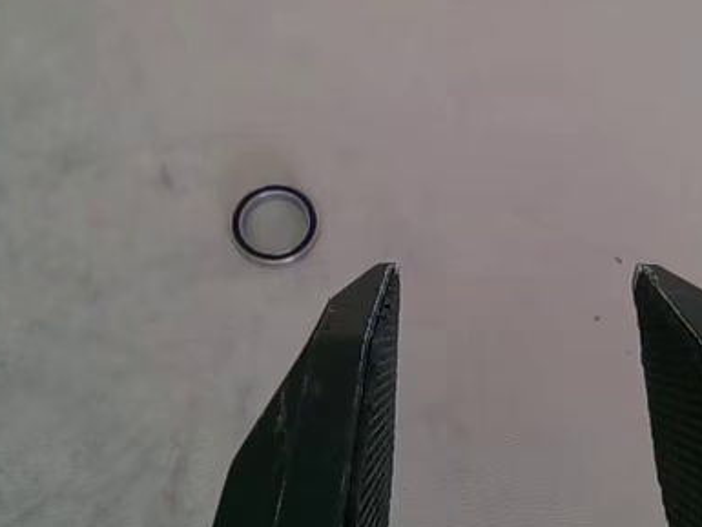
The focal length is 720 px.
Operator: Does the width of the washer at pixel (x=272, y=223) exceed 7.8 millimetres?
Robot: Yes
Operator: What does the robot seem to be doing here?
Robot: The gripper seems to be reaching, with its jaws open, to pick up a small ring-shaped part.
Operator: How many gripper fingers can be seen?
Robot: Two gripper fingers can be seen.
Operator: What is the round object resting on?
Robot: The ring is lying on a pale, flat surface.
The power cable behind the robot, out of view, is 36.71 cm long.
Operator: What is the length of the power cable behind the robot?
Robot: The power cable is 36.71 cm long.
